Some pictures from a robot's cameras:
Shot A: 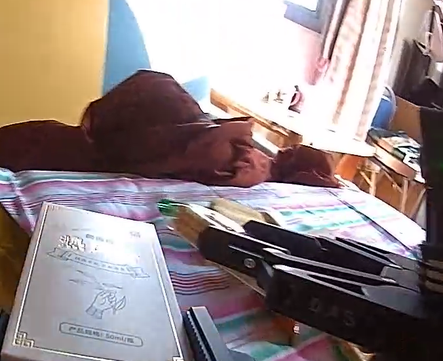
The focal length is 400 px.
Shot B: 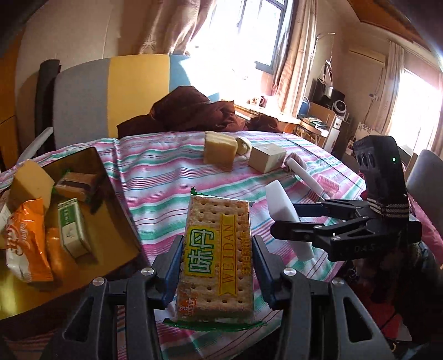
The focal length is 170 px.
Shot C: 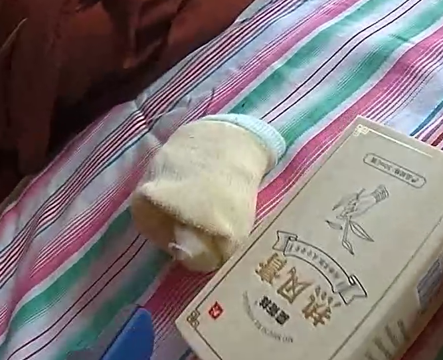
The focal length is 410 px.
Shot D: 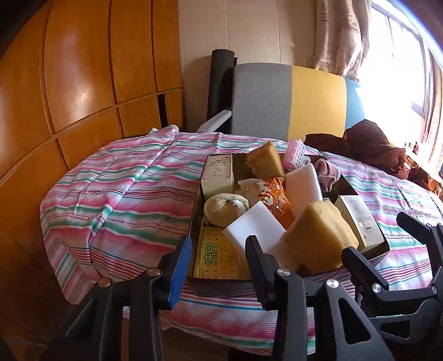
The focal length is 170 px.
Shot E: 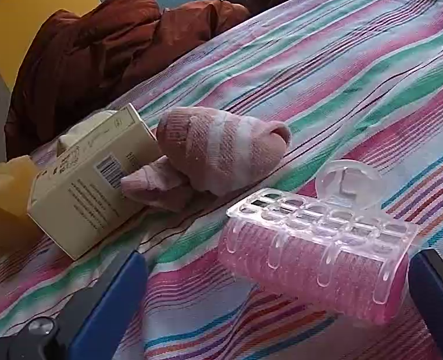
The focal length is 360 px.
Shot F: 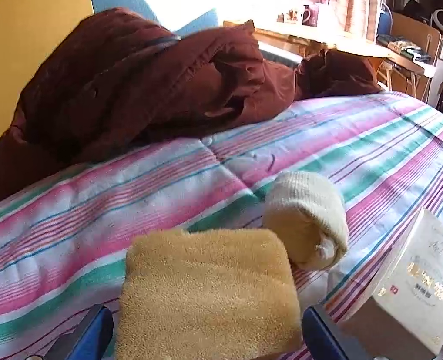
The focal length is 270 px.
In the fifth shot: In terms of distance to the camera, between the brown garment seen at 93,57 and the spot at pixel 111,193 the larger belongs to the brown garment seen at 93,57.
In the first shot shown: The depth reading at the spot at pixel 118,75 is 109.9 cm.
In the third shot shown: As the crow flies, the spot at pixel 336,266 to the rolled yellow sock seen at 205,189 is 7.5 cm.
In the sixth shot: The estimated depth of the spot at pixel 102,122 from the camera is 22.8 cm.
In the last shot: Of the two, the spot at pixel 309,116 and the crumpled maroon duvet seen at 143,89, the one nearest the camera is the crumpled maroon duvet seen at 143,89.
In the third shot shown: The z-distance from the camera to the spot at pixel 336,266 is 10.8 cm.
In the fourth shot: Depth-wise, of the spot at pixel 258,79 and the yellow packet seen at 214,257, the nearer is the yellow packet seen at 214,257.
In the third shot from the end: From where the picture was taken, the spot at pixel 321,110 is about 81.1 cm away.
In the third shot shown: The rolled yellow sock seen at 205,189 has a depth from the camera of 17.0 cm.
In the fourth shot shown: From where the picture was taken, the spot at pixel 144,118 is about 93.3 cm away.
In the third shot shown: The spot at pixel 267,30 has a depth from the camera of 28.2 cm.
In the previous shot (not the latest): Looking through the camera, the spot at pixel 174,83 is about 38.2 cm away.
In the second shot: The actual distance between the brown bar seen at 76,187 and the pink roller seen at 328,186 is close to 52.6 cm.
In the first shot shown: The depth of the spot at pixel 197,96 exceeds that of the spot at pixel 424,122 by 112.8 cm.
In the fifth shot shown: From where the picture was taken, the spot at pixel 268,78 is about 28.8 cm away.
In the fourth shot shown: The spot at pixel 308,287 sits 6.6 cm from the camera.
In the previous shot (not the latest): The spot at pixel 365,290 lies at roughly 9.8 cm from the camera.
